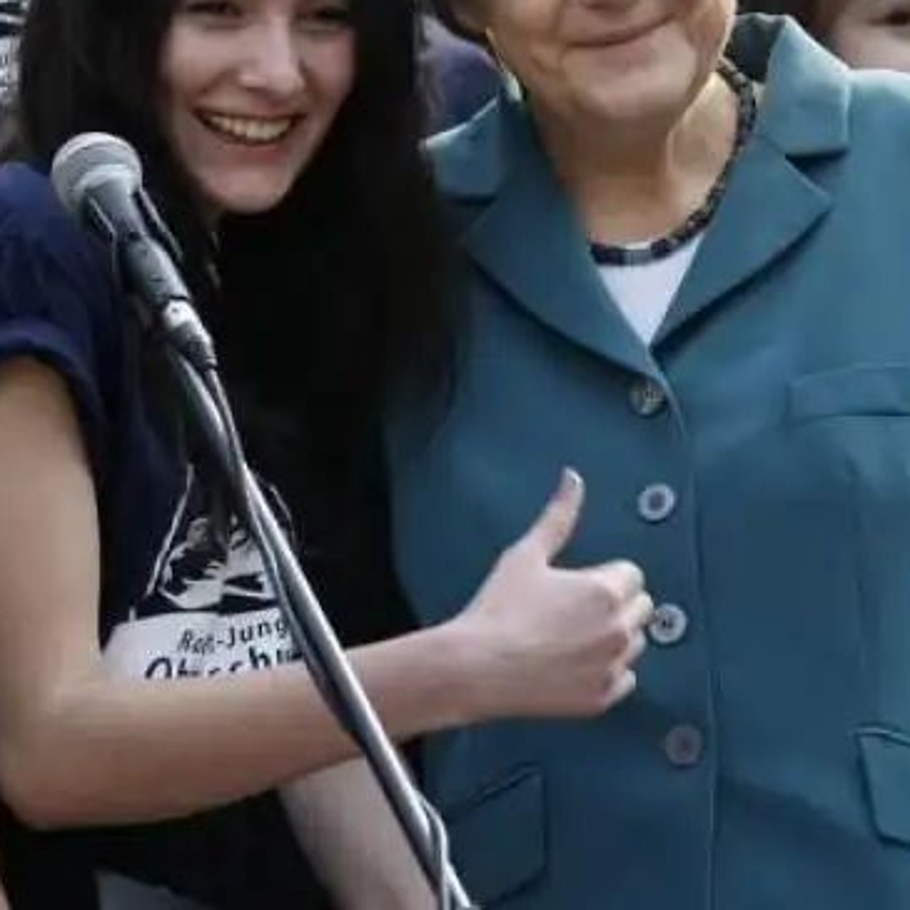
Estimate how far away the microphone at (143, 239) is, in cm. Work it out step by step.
Opposite edges: (61, 146), (216, 358)
Physical size parallel to the image plane ≈ 20.3 cm
Size in the image = √((216 − 61)² + (358 − 146)²) = 263 px
Focal length ≈ 8420 px
Depth = focal length × physical size / size in the image = 8420 × 20.3 / 263 = 649.9 cm
